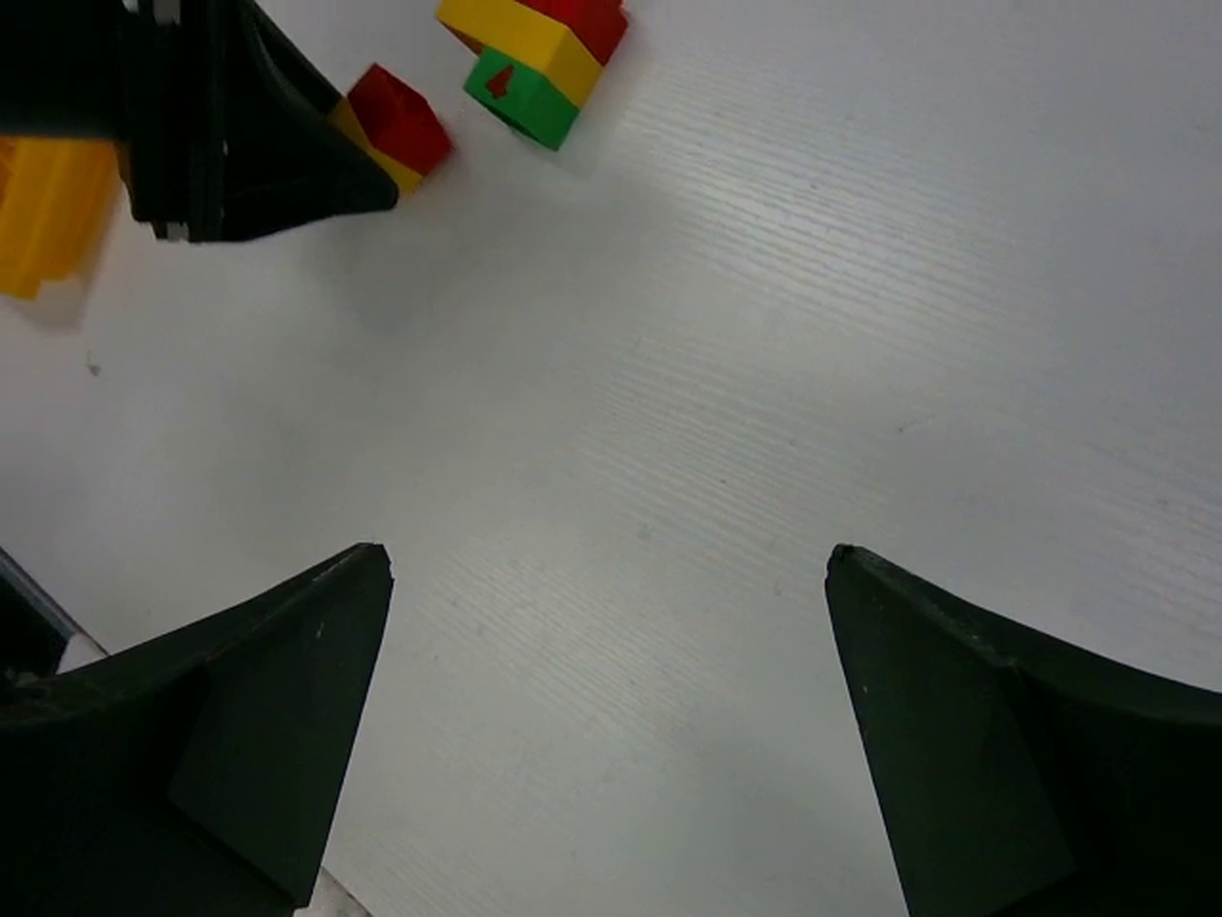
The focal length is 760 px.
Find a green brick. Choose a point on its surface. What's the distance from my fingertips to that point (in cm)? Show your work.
Where the fingertips would meet: pixel (604, 561), depth ≈ 14.9 cm
Green brick: pixel (531, 106), depth ≈ 28.5 cm
Forward = object depth − fingertip depth = 28.5 − 14.9 = 13.6 cm
Right of the fingertips ≈ -2.8 cm
Down from the fingertips ≈ -15.3 cm
Total distance = √(forward² + right² + down²) = √(13.6² + (-2.8)² + (-15.3)²) = 20.7 cm
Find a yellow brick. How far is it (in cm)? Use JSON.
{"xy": [575, 62], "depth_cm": 28.8}
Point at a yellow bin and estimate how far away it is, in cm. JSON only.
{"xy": [58, 182], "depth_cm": 41.4}
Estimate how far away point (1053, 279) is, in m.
0.23
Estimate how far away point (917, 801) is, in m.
0.10
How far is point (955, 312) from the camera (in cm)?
24.2
